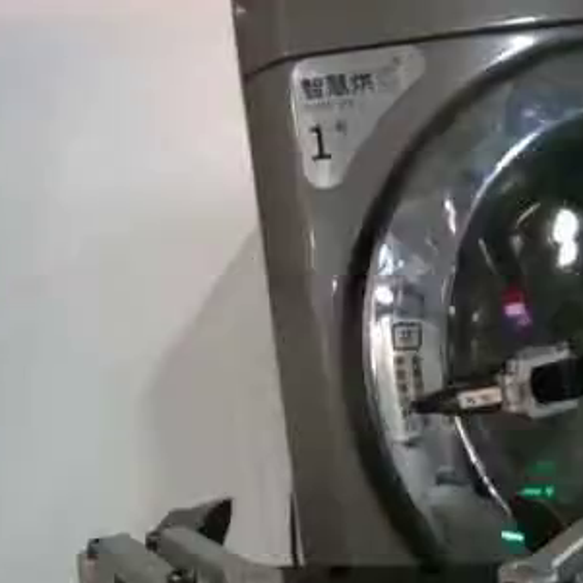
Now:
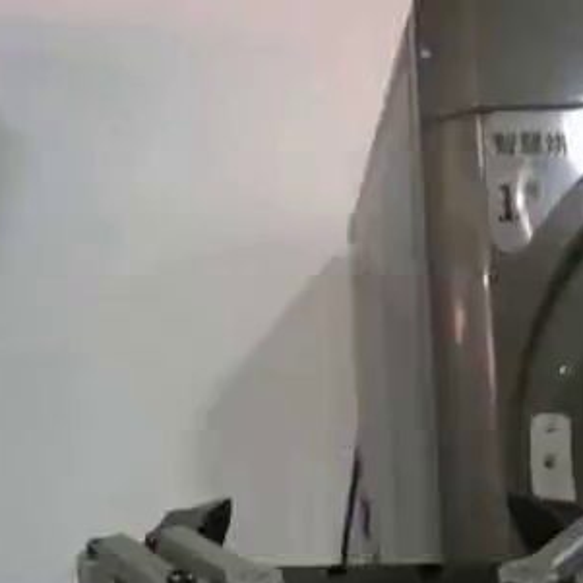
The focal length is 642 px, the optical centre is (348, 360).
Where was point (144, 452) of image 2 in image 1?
[95, 429]
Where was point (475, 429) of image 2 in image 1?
[310, 357]
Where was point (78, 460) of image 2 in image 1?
[33, 443]
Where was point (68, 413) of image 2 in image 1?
[19, 400]
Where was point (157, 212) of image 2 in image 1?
[84, 197]
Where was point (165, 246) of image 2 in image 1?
[95, 230]
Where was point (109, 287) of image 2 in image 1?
[45, 276]
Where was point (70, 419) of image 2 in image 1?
[21, 405]
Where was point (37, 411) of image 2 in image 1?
out of view
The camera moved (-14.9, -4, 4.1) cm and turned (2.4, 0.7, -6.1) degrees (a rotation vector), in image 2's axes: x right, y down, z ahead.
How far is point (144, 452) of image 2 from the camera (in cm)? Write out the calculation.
Match in image 1: (95, 429)
Lens distortion: small
Without the rotation = (95, 429) rotated by (-2.4, -0.7, 6.1) degrees = (77, 429)
Disparity in x = 77 - 144 = -67 px
Pixels from centre = 77 - 348 = -271 px
Depth = (focal length × move right - pixels from centre × move ahead) / disparity = (642 × (-14.9) - (-271) × 4.1) / (-67) = (-9565.8 - (-1111.1)) / (-67) = -8454.7 / (-67) = 126.2 cm
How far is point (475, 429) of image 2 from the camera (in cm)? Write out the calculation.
Match in image 1: (310, 357)
Lens distortion: small
Without the rotation = (310, 357) rotated by (-2.4, -0.7, 6.1) degrees = (301, 379)
Disparity in x = 301 - 475 = -174 px
Pixels from centre = 301 - 348 = -47 px
Depth = (focal length × move right - pixels from centre × move ahead) / disparity = (642 × (-14.9) - (-47) × 4.1) / (-174) = (-9565.8 - (-192.7)) / (-174) = -9373.1 / (-174) = 53.9 cm
